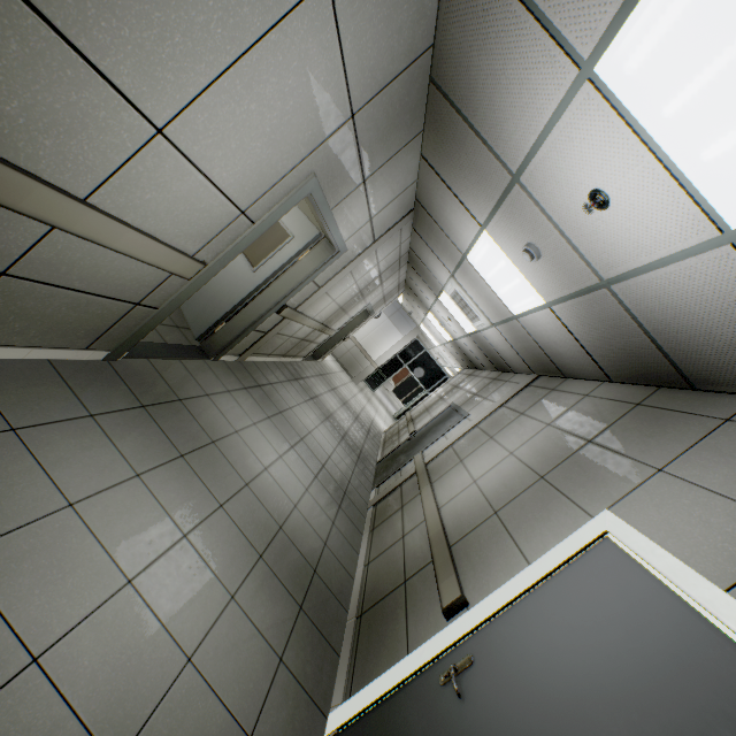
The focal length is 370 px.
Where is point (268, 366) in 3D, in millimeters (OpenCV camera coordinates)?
(-1745, -30, 6457)

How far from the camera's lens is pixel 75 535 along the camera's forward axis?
1826 millimetres

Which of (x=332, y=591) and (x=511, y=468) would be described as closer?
(x=332, y=591)

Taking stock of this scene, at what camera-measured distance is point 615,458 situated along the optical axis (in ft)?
8.59

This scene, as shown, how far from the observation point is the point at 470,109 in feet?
8.45

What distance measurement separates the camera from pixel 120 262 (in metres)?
2.19

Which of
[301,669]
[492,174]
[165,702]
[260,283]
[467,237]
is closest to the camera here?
[165,702]

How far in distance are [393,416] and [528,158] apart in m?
15.7

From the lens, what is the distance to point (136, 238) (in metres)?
2.03

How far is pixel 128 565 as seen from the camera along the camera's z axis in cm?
195

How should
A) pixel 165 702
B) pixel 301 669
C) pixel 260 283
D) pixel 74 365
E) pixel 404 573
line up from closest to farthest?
1. pixel 165 702
2. pixel 301 669
3. pixel 74 365
4. pixel 404 573
5. pixel 260 283

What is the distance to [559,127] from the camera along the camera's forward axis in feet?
6.68

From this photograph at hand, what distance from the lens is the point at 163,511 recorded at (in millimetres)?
2385

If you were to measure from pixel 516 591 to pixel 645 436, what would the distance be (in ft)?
4.70

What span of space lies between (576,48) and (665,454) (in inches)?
89.9

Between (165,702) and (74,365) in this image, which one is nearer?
(165,702)

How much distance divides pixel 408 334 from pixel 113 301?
12.3m

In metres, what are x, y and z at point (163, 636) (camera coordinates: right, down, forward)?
(-1.03, 1.35, 1.85)

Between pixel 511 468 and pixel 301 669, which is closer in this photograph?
pixel 301 669

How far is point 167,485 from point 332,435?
440cm

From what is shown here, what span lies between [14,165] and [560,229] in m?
3.01

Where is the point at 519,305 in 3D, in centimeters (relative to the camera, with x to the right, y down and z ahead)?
(175, -73, 426)

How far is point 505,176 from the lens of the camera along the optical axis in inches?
109
